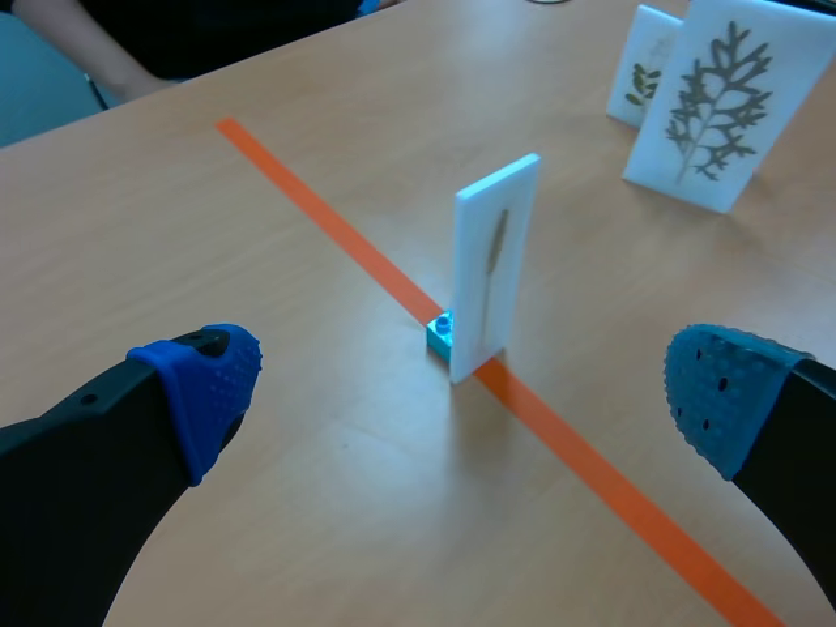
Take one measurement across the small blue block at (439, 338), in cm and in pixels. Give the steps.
Real size ≈ 2.7 cm
Edge pixels: (439, 315), (439, 357)
Size in the image = 357 - 315 = 42 px
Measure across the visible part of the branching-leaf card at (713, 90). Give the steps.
Real size ≈ 9.0 cm
Edge pixels: (666, 71), (789, 121)
Size in the image = sqrt((789 - 666)^2 + (121 - 71)^2) = 133 px
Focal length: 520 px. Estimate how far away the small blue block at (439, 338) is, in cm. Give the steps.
Distance from the camera = focal length * real size / size in the image = 520 * 2.7 / 42 = 33.4 cm
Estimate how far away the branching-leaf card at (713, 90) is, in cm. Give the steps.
Distance from the camera = focal length * real size / size in the image = 520 * 9.0 / 133 = 35.2 cm
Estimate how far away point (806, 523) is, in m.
0.077
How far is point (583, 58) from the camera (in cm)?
56.1
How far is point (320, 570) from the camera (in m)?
0.263
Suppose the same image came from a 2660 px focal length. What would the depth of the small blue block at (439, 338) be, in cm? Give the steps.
Distance from the camera = focal length * real size / size in the image = 2660 * 2.7 / 42 = 171.0 cm
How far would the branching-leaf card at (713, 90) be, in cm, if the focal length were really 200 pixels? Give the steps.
Distance from the camera = focal length * real size / size in the image = 200 * 9.0 / 133 = 13.5 cm
